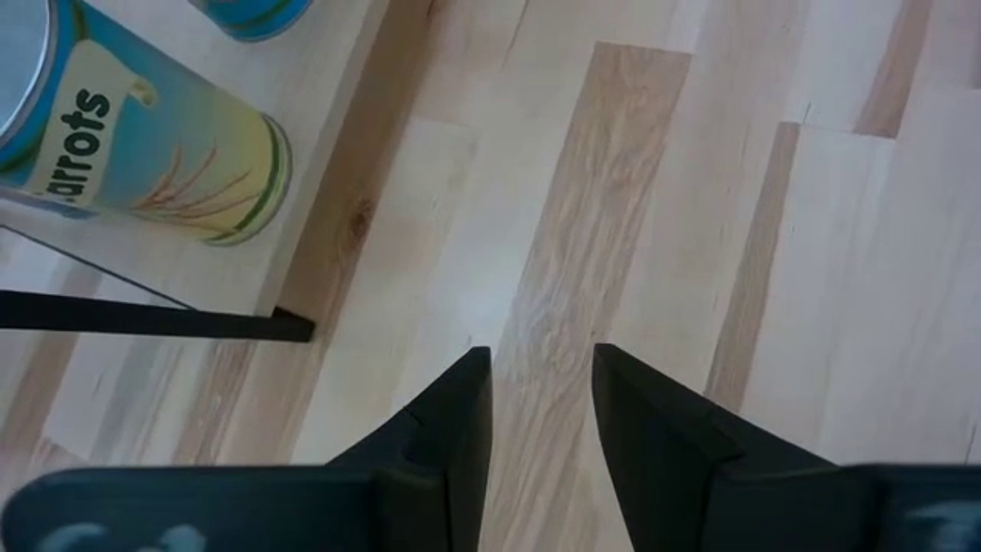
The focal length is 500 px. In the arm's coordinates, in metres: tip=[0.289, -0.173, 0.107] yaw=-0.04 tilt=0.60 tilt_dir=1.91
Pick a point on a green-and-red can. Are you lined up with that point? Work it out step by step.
Green-and-red can: pixel (131, 140)
Where the gripper would land if it went straight down: (583, 375)
Error right in the image: about -0.133 m
Error up in the image: about 0.074 m
Image right, in the arm's axes = (cos(yaw), sin(yaw)) = (cos(-0.04), sin(-0.04)) = (0.999, -0.040)
Image up, in the arm's axes = (-sin(yaw), cos(yaw)) = (0.040, 0.999)
Move = error right * image right + error up * image up = -0.133 * (0.999, -0.040) + 0.074 * (0.040, 0.999) = (-0.130, 0.079) m
Goal = tip + move = (0.289, -0.173) + (-0.130, 0.079) = (0.159, -0.094) m
Distance to move = sqrt((-0.130)^2 + 0.079^2) = 0.152 m
Lined up (within 0.02 m)? 0.152 >= 0.02, so no
